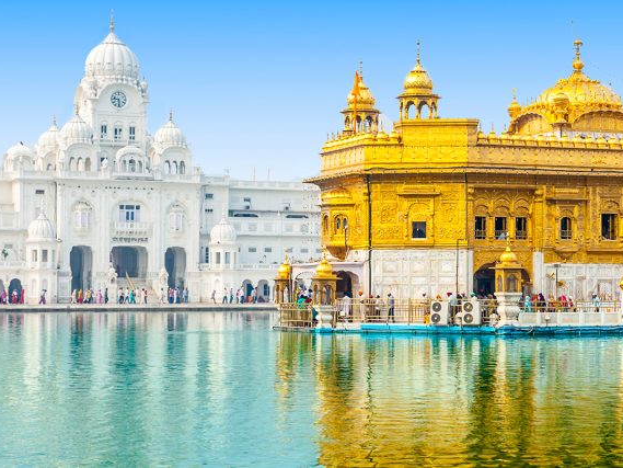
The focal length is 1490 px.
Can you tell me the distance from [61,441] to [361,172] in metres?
25.7

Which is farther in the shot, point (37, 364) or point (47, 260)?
point (47, 260)

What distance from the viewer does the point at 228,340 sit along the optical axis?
42.7 metres

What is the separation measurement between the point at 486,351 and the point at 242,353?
5.91 m

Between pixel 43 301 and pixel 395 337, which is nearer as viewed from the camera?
pixel 395 337

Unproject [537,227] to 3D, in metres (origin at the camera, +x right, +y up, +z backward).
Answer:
(7.10, 0.21, -46.61)

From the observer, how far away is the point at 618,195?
47.3 meters

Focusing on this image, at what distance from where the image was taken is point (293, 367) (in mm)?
31026

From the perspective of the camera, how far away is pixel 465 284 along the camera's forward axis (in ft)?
149

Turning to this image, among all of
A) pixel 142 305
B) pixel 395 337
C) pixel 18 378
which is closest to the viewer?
pixel 18 378

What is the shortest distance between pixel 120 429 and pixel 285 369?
9.10 m

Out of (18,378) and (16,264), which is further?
(16,264)

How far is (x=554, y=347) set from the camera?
36.2 metres

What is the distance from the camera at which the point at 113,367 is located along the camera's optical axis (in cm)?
3225

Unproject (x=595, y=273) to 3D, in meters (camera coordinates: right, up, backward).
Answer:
(9.06, -1.26, -47.18)

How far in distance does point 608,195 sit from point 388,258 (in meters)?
7.59

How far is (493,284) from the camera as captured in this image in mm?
46903

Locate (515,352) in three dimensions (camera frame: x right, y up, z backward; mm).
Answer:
(4782, -2780, -34782)

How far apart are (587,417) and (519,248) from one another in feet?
80.7

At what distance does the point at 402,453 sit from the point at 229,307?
57.5 metres

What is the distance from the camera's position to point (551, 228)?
46704 mm

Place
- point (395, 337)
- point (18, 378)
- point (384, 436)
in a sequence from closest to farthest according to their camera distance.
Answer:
point (384, 436), point (18, 378), point (395, 337)

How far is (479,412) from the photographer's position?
902 inches
